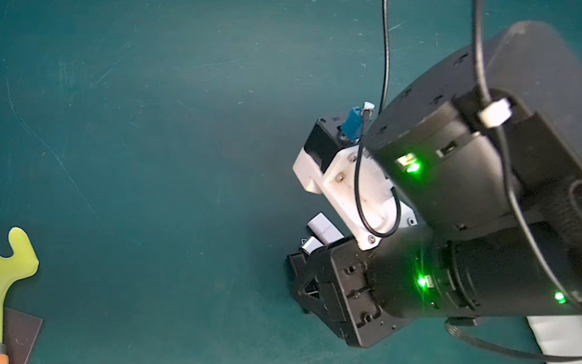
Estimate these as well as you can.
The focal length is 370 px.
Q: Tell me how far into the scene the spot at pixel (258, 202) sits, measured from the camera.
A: 37.4cm
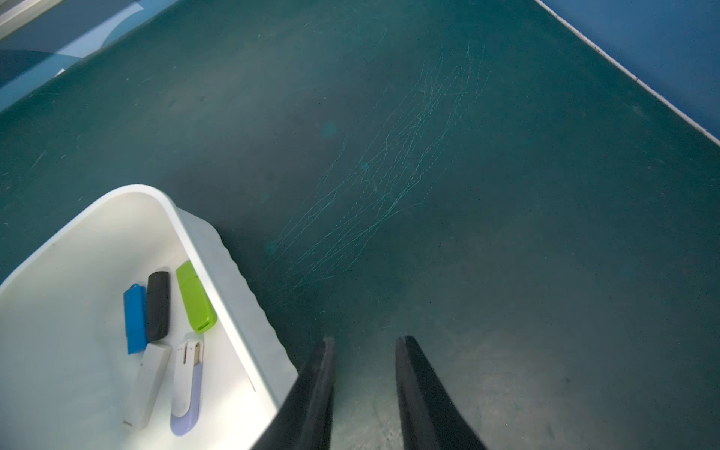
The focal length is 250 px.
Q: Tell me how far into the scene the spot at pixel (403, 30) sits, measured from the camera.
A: 27.9cm
